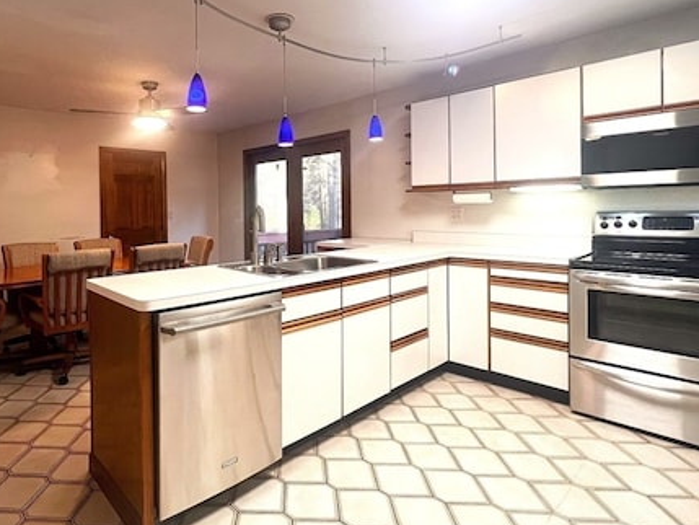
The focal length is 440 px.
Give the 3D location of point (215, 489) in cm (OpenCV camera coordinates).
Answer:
(-56, 91, 183)

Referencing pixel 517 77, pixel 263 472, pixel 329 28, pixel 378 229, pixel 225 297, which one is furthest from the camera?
pixel 378 229

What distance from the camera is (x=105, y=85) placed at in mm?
3491

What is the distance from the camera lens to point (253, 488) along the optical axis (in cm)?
205

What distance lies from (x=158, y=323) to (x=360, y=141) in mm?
3348

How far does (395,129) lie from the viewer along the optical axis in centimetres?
418

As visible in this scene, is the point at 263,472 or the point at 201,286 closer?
the point at 201,286

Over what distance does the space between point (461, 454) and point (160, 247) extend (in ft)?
7.73

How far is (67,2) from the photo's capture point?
6.69 ft

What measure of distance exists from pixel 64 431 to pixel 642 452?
9.95 feet

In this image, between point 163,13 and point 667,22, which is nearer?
point 163,13

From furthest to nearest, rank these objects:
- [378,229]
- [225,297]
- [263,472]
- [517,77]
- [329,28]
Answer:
[378,229]
[517,77]
[329,28]
[263,472]
[225,297]

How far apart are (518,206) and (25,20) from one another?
3.56 m

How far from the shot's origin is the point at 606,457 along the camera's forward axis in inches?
98.4

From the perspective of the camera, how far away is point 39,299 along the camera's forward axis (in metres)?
3.04

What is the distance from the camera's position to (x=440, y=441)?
8.29 feet

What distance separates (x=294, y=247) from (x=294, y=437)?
3.16 metres

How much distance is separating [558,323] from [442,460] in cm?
118

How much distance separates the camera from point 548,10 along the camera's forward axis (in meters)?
2.65

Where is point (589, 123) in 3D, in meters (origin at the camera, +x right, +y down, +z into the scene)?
(1.46, -0.88, 2.93)

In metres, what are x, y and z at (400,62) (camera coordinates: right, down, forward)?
(0.38, -1.58, 3.42)

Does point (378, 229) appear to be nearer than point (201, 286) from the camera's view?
No

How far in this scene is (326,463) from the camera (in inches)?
88.8
